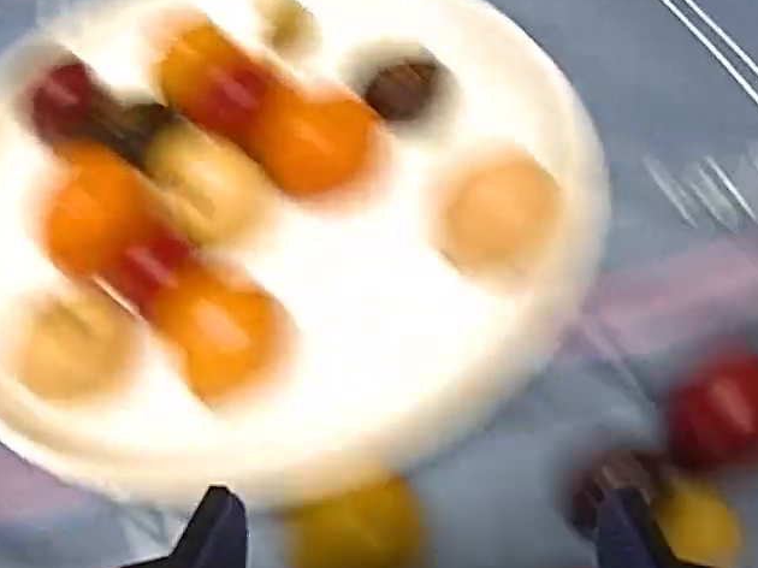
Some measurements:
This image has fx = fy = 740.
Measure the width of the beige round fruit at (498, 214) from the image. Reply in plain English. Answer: 3.7 cm
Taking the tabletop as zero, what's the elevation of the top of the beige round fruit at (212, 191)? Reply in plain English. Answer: Its top is 3.7 cm up.
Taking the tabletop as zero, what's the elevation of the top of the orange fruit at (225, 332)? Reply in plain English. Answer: Its top is 3.5 cm up.
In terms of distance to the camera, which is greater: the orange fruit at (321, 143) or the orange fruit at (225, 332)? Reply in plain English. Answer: The orange fruit at (321, 143).
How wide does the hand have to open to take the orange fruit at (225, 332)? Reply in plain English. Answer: 3.2 cm
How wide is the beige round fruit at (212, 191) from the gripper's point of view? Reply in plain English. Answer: Approximately 3.2 cm.
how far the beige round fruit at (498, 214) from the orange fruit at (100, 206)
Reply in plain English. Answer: About 13.1 cm apart.
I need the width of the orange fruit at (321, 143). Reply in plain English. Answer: Roughly 4.5 cm.
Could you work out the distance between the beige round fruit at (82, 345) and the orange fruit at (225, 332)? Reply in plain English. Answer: That's roughly 4.6 cm.
